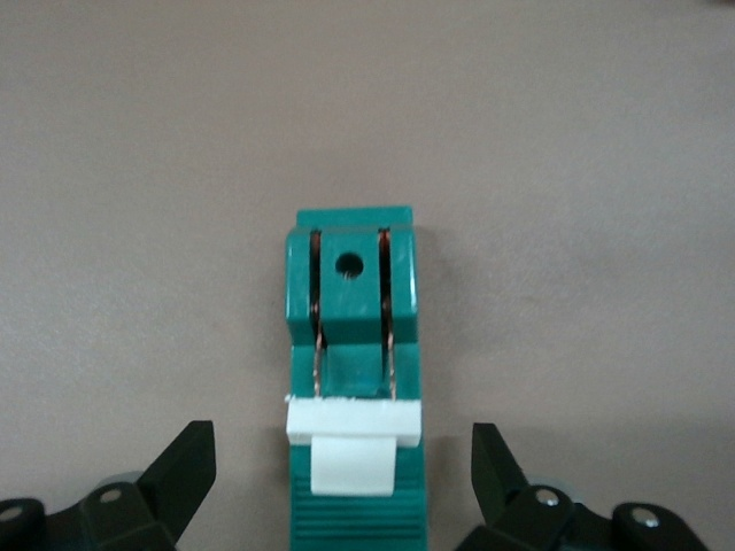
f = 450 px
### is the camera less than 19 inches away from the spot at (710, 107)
yes

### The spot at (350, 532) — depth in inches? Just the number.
5.4

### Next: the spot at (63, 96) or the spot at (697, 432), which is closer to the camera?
spot at (697, 432)

